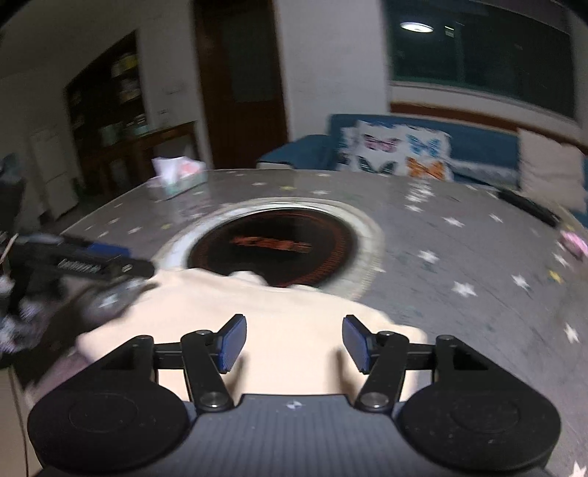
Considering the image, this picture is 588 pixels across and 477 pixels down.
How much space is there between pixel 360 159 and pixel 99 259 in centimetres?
151.0

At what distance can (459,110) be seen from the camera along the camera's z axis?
1.636m

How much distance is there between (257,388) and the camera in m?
0.162

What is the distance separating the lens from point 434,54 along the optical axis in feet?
5.847

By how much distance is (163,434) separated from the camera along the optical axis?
1.61 inches

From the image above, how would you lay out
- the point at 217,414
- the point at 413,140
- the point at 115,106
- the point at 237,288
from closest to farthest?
1. the point at 217,414
2. the point at 237,288
3. the point at 413,140
4. the point at 115,106

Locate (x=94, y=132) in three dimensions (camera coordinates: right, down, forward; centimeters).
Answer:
(-294.2, -178.4, 291.4)

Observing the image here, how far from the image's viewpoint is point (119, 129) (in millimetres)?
2057

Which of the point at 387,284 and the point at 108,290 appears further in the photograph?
the point at 108,290

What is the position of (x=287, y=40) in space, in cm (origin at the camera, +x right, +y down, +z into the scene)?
(-5.5, -167.9, 167.0)

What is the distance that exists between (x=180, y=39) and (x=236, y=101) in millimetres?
954

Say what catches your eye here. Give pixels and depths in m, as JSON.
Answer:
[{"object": "cream garment", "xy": [279, 312], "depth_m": 0.222}]

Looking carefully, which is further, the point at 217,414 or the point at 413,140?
the point at 413,140

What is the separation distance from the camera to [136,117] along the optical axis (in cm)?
232.7

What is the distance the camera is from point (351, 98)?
1788 millimetres

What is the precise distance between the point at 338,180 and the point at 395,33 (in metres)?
2.408

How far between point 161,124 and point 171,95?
0.372 meters

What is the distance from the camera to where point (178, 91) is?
2.223 m
